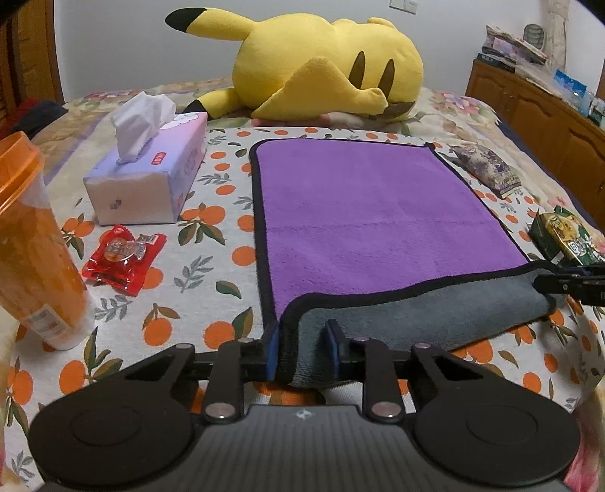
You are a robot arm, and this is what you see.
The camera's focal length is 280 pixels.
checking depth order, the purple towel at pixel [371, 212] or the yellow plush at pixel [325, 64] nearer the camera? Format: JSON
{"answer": "purple towel"}

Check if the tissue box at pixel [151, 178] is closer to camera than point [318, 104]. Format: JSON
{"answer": true}

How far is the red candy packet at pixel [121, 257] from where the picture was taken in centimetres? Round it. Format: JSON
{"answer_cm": 18}

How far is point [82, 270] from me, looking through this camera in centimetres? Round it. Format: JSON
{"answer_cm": 18}

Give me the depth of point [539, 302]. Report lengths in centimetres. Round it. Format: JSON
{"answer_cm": 19}

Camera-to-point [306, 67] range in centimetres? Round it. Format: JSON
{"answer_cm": 35}

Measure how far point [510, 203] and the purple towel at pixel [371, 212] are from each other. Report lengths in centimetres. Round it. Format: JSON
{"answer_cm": 27}

